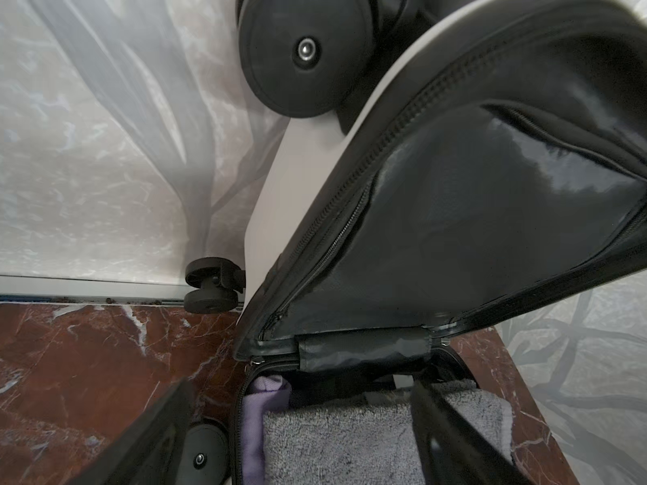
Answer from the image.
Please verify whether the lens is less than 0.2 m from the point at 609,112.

yes

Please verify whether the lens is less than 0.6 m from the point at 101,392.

yes

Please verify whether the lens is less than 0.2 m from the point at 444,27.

yes

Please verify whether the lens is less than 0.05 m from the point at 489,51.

no

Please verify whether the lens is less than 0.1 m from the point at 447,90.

yes

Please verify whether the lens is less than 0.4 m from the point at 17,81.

yes

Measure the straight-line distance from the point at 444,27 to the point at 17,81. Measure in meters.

0.258 m

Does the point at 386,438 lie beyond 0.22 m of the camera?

yes

